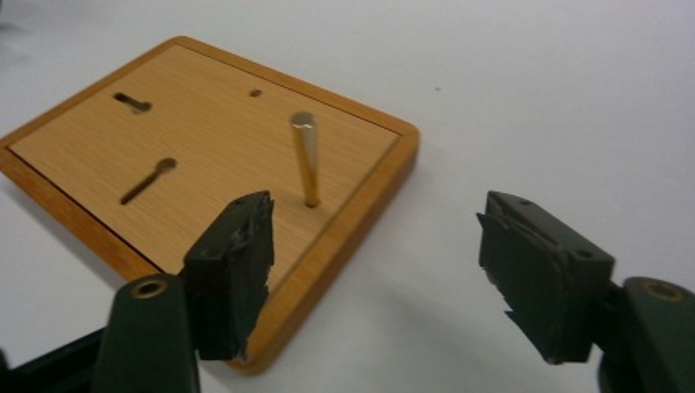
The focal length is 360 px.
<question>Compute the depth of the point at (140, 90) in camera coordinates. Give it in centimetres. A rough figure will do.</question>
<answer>I'd estimate 19 centimetres.</answer>
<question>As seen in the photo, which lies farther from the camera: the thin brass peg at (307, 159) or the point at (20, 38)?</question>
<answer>The point at (20, 38), it's more distant.</answer>
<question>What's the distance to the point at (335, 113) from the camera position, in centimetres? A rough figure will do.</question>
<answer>17 centimetres or so.</answer>
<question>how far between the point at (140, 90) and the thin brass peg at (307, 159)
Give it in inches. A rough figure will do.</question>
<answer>5 inches</answer>
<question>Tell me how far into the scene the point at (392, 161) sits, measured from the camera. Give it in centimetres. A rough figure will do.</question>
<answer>15 centimetres, roughly.</answer>
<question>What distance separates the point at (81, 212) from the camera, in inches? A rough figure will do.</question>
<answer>About 6 inches.</answer>
